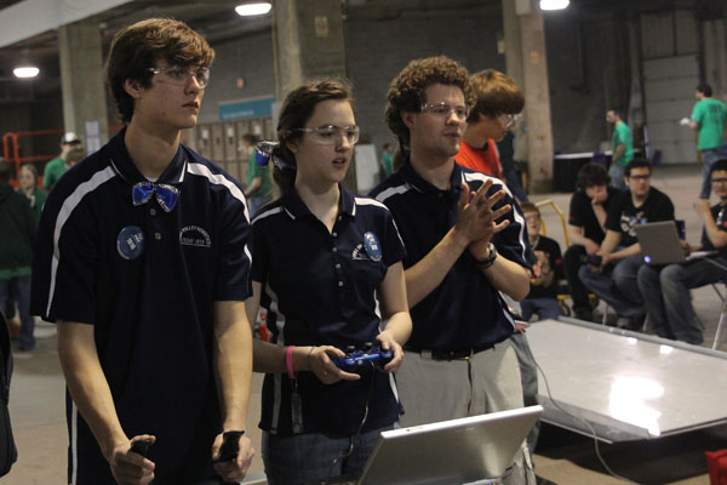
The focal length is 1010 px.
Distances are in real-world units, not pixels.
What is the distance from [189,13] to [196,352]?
22.8 m

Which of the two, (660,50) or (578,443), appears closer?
(578,443)

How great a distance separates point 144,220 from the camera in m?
2.13

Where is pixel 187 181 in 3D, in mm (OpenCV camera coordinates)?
(-384, -133, 2203)

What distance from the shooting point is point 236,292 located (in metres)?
2.23

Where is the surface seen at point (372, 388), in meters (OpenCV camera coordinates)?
(0.02, 0.37, 2.58)

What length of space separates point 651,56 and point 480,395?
2786 cm

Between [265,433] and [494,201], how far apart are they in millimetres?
874

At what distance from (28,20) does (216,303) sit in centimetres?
1660

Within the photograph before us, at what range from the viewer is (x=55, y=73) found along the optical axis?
34.9 meters

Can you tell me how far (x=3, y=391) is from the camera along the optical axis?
279 centimetres

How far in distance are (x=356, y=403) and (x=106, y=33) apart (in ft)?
76.2

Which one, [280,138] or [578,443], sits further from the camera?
[578,443]

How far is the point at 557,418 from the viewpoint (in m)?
5.14

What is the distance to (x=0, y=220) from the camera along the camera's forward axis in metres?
8.80

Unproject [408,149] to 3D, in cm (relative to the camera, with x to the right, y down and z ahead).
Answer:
(14, -29, 315)

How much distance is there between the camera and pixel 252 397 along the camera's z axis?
22.5ft

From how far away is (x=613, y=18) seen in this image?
29391mm

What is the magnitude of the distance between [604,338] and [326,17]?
4390mm

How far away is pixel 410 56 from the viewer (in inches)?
1058

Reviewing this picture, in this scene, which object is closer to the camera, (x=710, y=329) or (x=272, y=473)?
(x=272, y=473)

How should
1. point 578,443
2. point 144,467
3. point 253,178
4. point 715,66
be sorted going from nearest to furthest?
point 144,467
point 578,443
point 253,178
point 715,66

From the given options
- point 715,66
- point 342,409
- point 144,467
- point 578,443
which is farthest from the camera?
point 715,66
